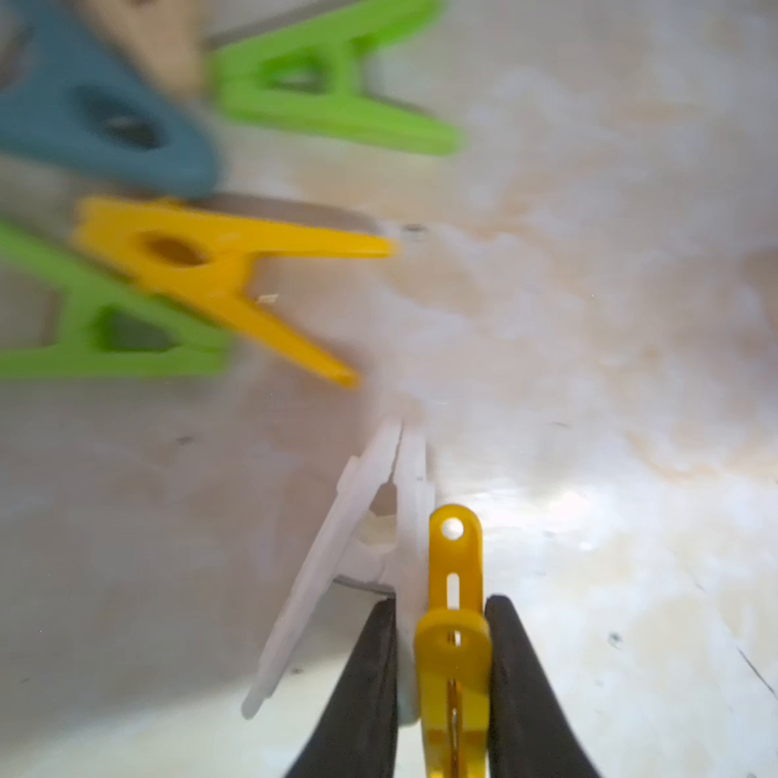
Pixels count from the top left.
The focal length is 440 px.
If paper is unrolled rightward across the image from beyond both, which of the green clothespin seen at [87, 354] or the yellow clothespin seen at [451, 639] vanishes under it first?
the green clothespin
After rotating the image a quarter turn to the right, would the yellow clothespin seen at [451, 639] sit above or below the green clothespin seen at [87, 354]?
below
